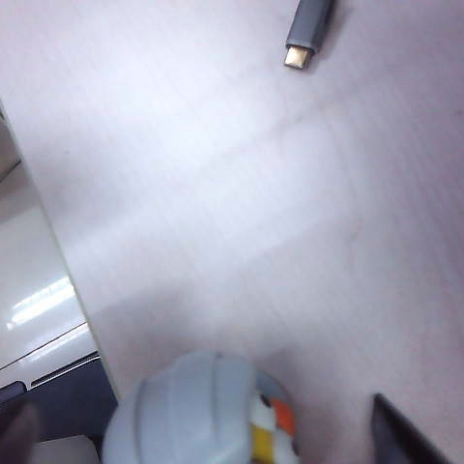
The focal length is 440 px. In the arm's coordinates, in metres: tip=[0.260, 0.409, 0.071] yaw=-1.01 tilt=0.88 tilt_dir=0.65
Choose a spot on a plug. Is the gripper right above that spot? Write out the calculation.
Plug: at (303, 39)
Going straight down, the gripper lands at: (205, 401)
Gap right in the image ≈ 0.023 m
Gap up in the image ≈ 0.120 m
Image right, in the arm's axes = (cos(yaw), sin(yaw)) = (cos(-1.01), sin(-1.01)) = (0.532, -0.847)
Image up, in the arm's axes = (-sin(yaw), cos(yaw)) = (0.847, 0.532)
Move = gap right × image right + gap up × image up = 0.023 × (0.532, -0.847) + 0.120 × (0.847, 0.532) = (0.114, 0.044) m
Target = tip + move = (0.260, 0.409) + (0.114, 0.044) = (0.374, 0.453) m
Length of the move = √(0.114² + 0.044²) = 0.122 m
Lined up (within 0.02 m)? 0.122 ≥ 0.02, so no
